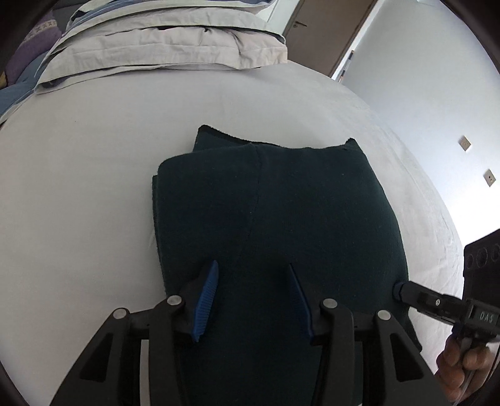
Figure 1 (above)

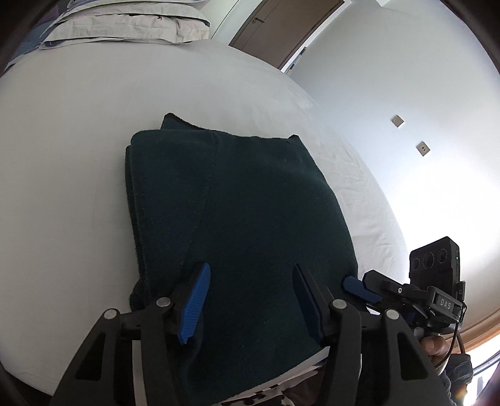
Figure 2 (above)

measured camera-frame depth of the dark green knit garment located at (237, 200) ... 15.0 centimetres
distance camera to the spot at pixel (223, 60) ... 58.2 centimetres
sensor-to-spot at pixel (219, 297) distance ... 10.8 centimetres
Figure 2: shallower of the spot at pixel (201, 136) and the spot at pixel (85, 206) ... The spot at pixel (85, 206)
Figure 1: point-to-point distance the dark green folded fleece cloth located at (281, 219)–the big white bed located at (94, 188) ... 15.8 centimetres
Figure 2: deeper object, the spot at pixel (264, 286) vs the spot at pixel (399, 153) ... The spot at pixel (399, 153)
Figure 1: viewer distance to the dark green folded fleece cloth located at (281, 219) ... 12.7 centimetres
